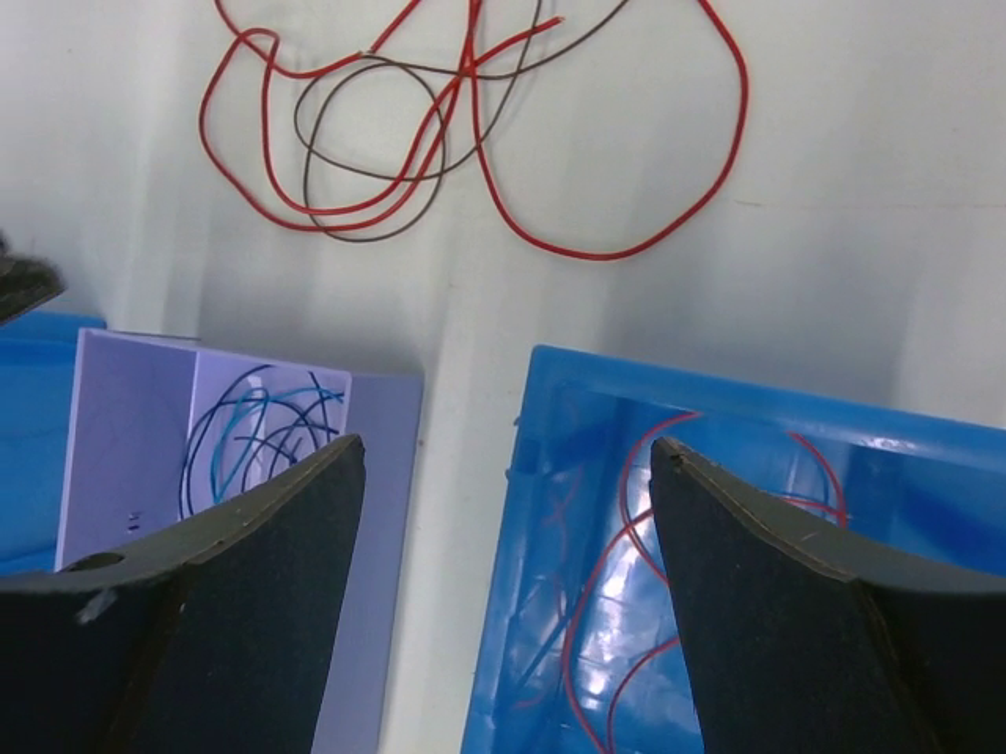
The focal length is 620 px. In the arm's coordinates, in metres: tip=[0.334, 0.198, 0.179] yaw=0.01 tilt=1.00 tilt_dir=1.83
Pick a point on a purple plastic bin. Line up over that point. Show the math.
Purple plastic bin: pixel (145, 388)
Going straight down, the gripper lands at: (574, 441)
Offset right in the image: about -0.269 m
Offset up in the image: about 0.026 m
Image right, in the arm's axes = (cos(yaw), sin(yaw)) = (cos(0.01), sin(0.01)) = (1.000, 0.010)
Image up, in the arm's axes = (-sin(yaw), cos(yaw)) = (-0.010, 1.000)
Move = offset right * image right + offset up * image up = -0.269 * (1.000, 0.010) + 0.026 * (-0.010, 1.000) = (-0.269, 0.023) m
New position = tip + move = (0.334, 0.198) + (-0.269, 0.023) = (0.065, 0.221) m
Distance to move = sqrt((-0.269)^2 + 0.023^2) = 0.270 m
Lined up before moving (within 0.02 m)? 0.270 >= 0.02, so no
